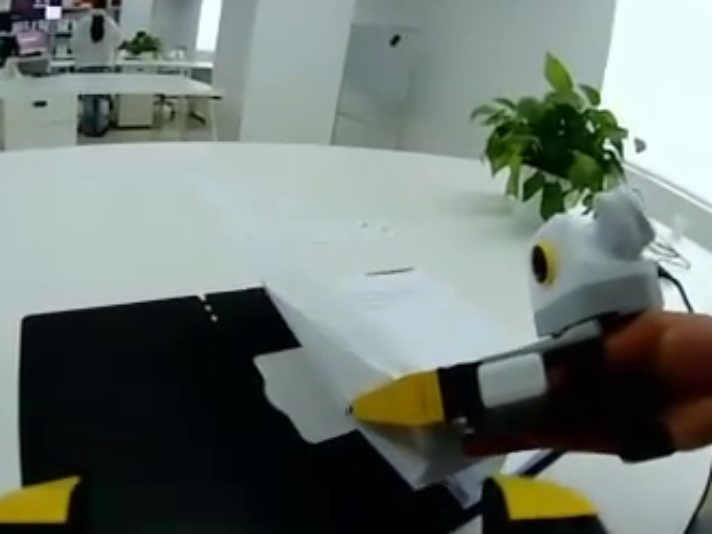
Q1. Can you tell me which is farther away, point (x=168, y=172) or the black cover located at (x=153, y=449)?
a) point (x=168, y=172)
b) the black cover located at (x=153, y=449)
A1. a)

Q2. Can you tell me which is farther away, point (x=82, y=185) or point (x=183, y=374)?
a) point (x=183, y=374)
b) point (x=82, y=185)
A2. b)

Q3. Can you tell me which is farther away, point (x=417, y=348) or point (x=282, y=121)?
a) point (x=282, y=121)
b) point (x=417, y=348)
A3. a)

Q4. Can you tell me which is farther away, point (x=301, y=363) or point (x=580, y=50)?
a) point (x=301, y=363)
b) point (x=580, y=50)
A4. b)

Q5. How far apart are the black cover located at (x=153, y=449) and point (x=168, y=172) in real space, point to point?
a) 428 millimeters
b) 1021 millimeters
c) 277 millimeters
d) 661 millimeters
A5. d)

